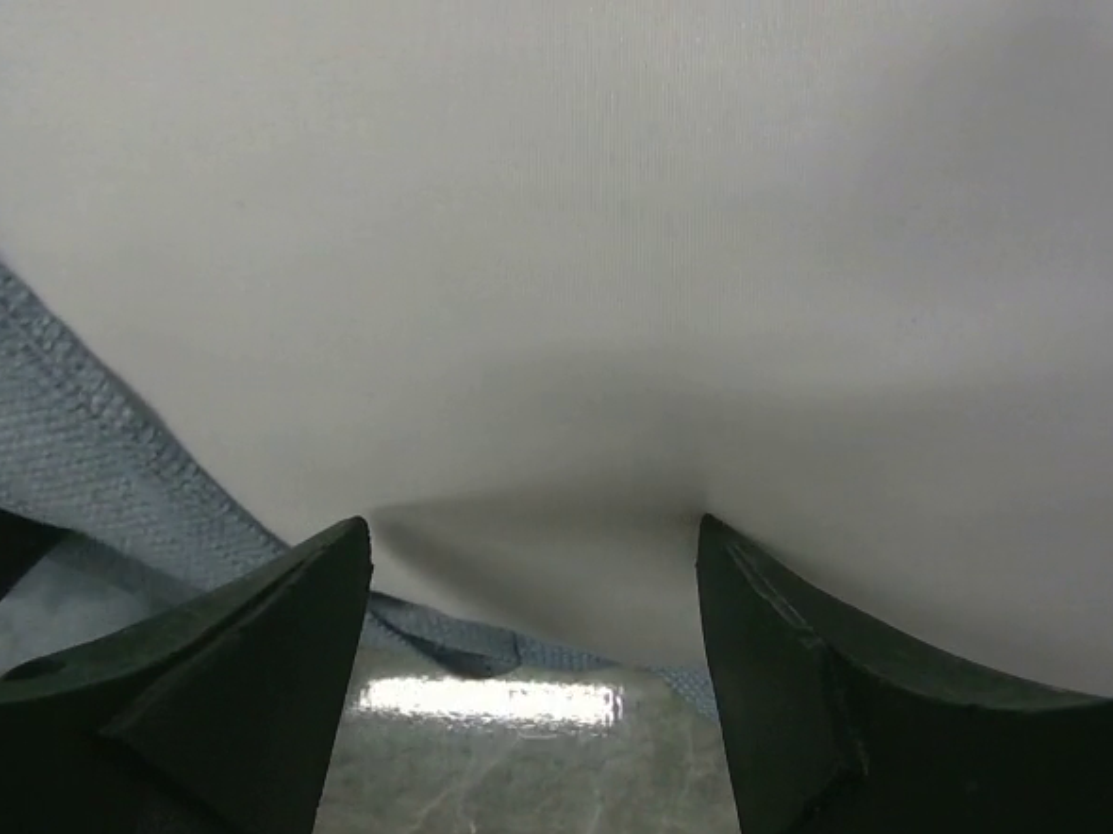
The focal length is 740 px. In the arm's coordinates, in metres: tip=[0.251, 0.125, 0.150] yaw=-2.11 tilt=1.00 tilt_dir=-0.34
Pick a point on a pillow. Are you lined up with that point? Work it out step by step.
Pillow: pixel (561, 248)
Spot straight below the gripper: (541, 540)
Offset right in the image: about 0.018 m
Offset up in the image: about 0.046 m
Image right, in the arm's axes = (cos(yaw), sin(yaw)) = (cos(-2.11), sin(-2.11)) = (-0.513, -0.858)
Image up, in the arm's axes = (-sin(yaw), cos(yaw)) = (0.858, -0.513)
Move = offset right * image right + offset up * image up = 0.018 * (-0.513, -0.858) + 0.046 * (0.858, -0.513) = (0.030, -0.039) m
New position = tip + move = (0.251, 0.125) + (0.030, -0.039) = (0.281, 0.086) m
Length of the move = sqrt(0.030^2 + (-0.039)^2) = 0.049 m
Lined up (within 0.02 m)? 0.049 >= 0.02, so no
